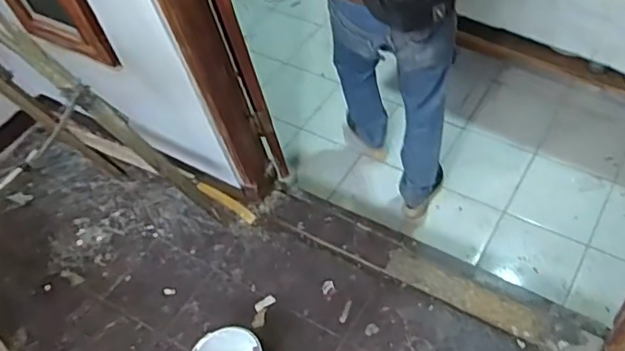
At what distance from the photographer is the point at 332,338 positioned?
5.504 feet

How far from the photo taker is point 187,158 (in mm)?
1976

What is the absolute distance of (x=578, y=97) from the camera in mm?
2173

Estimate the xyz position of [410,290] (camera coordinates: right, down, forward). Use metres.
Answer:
(0.308, 0.359, 1.711)

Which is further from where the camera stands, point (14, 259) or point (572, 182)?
point (14, 259)

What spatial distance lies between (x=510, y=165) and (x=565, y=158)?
214 mm

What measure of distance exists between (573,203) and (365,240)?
2.562ft

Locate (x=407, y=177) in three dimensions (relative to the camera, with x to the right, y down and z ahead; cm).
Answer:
(34.3, 0.6, 196.7)

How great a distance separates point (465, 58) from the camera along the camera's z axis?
241.1cm

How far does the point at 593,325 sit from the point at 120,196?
5.533 feet

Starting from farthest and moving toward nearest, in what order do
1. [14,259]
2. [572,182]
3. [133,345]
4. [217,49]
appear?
[14,259] → [572,182] → [133,345] → [217,49]

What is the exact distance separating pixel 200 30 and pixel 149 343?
951 millimetres

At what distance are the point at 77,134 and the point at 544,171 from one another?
1.623 metres

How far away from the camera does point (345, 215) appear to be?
1929 mm

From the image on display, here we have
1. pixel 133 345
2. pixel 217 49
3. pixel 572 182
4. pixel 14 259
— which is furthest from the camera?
pixel 14 259

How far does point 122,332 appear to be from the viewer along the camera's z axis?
1.824 meters

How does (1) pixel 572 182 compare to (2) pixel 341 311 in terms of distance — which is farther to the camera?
(1) pixel 572 182

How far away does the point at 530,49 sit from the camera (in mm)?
2076

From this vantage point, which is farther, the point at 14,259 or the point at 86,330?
the point at 14,259

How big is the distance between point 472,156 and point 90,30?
1.365 m

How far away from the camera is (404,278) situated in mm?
1742

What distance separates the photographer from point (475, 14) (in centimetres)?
207.1

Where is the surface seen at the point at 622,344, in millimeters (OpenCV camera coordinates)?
(776, 425, 1308)
